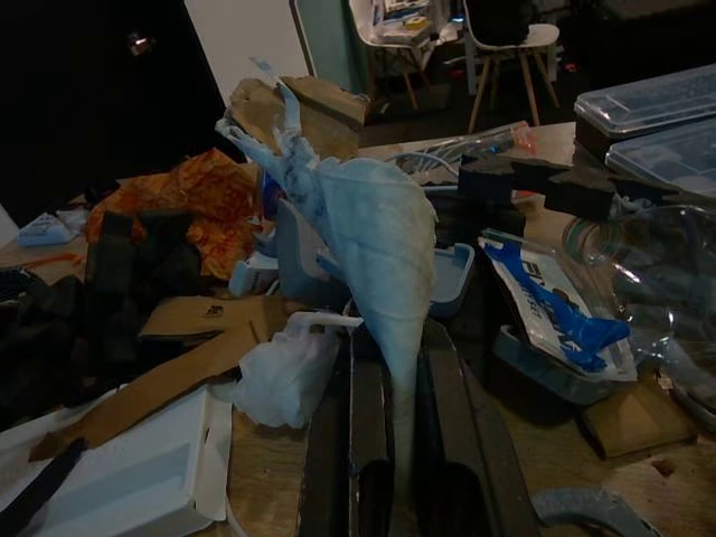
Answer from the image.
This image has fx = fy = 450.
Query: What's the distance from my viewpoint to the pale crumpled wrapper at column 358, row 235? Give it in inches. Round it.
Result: 3 in
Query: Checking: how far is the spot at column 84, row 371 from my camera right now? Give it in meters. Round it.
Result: 0.26 m
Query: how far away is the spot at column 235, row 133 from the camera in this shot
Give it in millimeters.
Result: 117 mm
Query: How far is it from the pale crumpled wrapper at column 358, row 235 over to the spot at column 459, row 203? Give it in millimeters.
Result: 201 mm
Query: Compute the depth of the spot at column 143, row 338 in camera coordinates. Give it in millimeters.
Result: 279 mm
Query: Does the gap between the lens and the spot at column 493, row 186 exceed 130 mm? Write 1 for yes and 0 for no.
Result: 1
